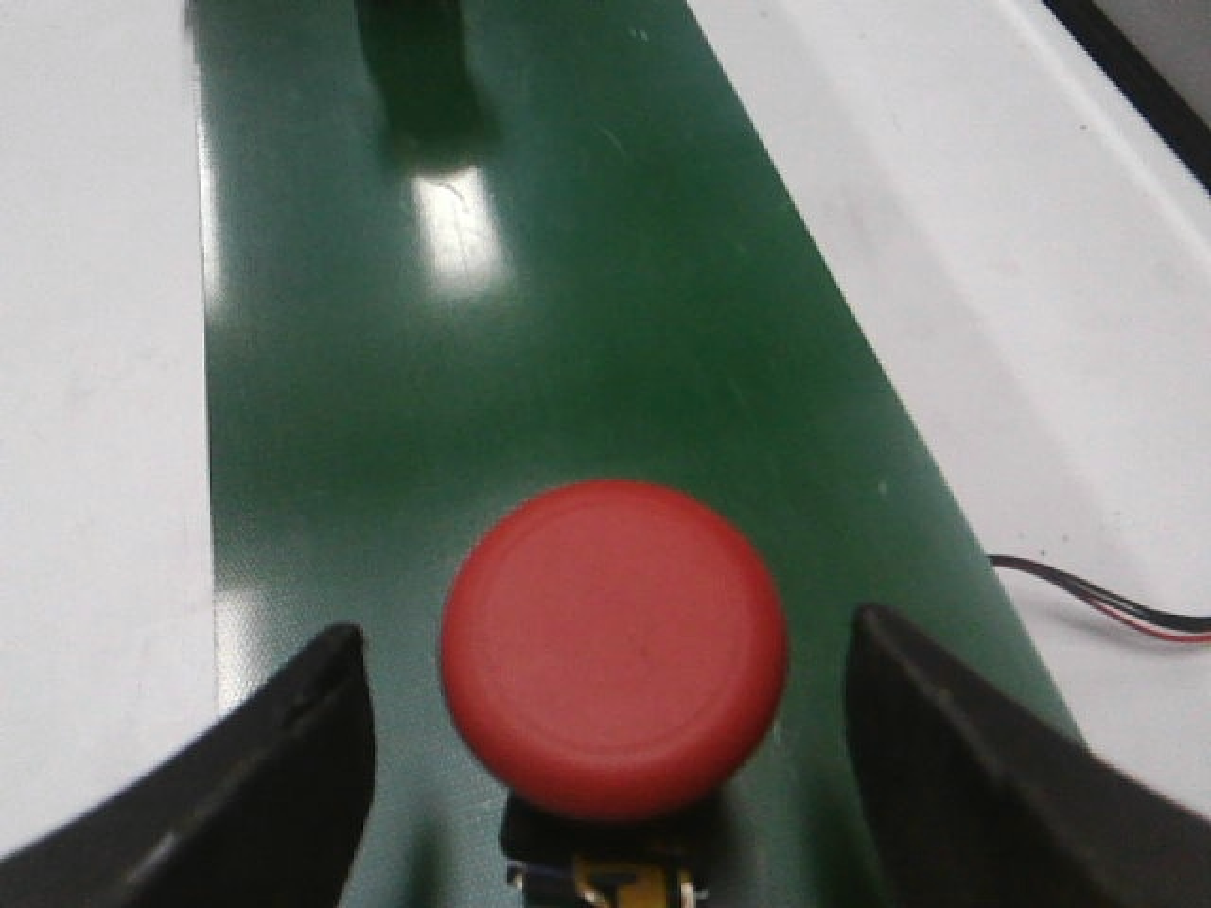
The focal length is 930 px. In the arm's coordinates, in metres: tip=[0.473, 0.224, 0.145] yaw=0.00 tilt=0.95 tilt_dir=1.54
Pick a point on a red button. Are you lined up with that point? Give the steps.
Red button: pixel (615, 628)
Going straight down, the gripper lands at: (623, 688)
Gap right in the image ≈ -0.001 m
Gap up in the image ≈ 0.004 m
Image right, in the arm's axes = (cos(yaw), sin(yaw)) = (cos(0.00), sin(0.00)) = (1.000, 0.000)
Image up, in the arm's axes = (-sin(yaw), cos(yaw)) = (0.000, 1.000)
Move = gap right * image right + gap up * image up = -0.001 * (1.000, 0.000) + 0.004 * (0.000, 1.000) = (-0.001, 0.004) m
Goal = tip + move = (0.473, 0.224) + (-0.001, 0.004) = (0.472, 0.228) m
Distance to move = sqrt((-0.001)^2 + 0.004^2) = 0.004 m
Lined up (within 0.02 m)? 0.004 < 0.02, so yes
